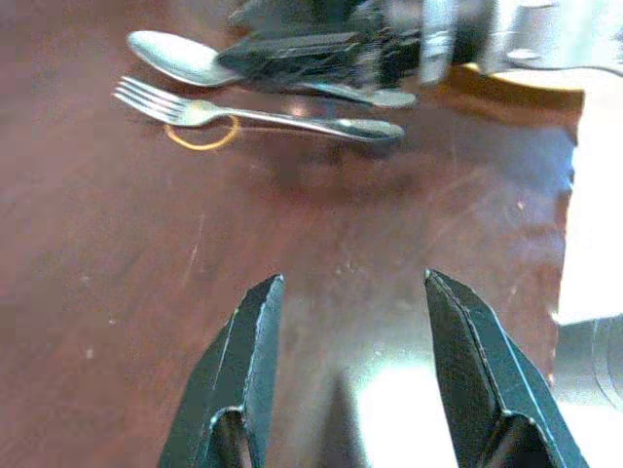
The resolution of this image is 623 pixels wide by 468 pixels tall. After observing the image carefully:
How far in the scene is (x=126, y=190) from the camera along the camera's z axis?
214 millimetres

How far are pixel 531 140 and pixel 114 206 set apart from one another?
0.242 meters

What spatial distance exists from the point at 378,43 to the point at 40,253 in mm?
185

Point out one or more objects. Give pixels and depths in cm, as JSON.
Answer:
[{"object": "fork", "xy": [264, 114], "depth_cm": 24.8}]

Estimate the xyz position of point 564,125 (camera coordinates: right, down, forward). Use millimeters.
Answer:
(156, -67, 246)

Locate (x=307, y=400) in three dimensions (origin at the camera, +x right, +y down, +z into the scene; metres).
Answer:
(-0.003, 0.065, 0.155)

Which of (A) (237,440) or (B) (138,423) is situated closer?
(A) (237,440)

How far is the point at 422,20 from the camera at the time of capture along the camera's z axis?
16.5 centimetres

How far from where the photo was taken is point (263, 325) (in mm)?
81

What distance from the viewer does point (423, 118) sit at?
0.817 ft

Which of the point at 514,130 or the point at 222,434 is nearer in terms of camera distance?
the point at 222,434

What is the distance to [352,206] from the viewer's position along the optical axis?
212 mm

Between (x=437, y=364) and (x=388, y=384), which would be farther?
(x=388, y=384)

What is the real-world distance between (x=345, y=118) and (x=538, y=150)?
4.62 inches

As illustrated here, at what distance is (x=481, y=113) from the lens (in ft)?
0.825

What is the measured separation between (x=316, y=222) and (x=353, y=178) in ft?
0.120

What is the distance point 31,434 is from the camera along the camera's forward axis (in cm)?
14.5

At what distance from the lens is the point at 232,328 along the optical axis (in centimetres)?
8.4
